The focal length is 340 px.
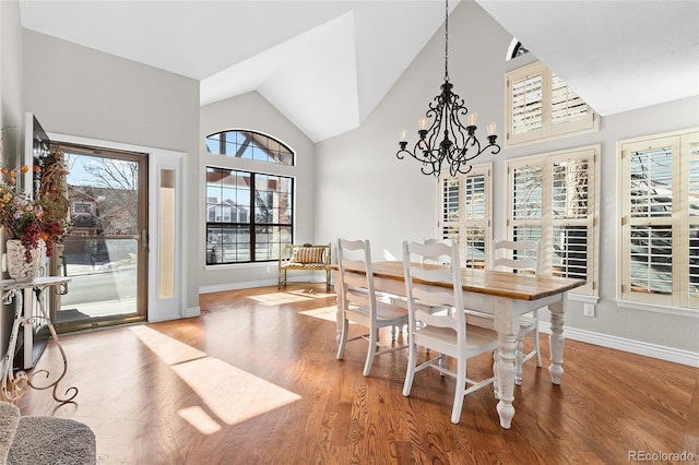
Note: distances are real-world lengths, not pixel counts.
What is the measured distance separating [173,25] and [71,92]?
4.04 ft

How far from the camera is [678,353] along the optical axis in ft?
9.54

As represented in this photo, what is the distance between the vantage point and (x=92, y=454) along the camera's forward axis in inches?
34.1

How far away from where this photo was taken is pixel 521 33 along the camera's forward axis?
2783 millimetres

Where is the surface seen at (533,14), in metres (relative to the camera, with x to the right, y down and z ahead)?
(1.39, -1.64, 2.57)

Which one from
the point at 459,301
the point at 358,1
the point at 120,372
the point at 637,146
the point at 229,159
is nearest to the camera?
the point at 459,301

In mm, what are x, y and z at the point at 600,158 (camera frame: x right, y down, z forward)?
(2444, -719, 3334)

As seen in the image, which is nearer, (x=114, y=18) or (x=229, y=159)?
(x=114, y=18)

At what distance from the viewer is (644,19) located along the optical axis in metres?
2.24

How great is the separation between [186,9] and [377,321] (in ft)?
11.8

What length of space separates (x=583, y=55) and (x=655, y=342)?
2548 millimetres

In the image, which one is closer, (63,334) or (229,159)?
(63,334)

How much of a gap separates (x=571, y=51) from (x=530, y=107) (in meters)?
1.16

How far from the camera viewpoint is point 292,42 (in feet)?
14.6

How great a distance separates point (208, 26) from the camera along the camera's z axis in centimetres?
371

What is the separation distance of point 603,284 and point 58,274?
546cm

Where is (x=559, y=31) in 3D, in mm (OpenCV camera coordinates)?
(1591, -1525, 2588)

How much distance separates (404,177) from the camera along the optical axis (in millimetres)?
5188

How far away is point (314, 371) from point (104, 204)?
3.04 m

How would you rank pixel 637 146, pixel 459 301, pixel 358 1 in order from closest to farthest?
pixel 459 301, pixel 637 146, pixel 358 1

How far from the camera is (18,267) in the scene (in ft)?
7.22

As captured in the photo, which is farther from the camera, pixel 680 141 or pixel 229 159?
pixel 229 159

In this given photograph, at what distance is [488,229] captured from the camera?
414 centimetres
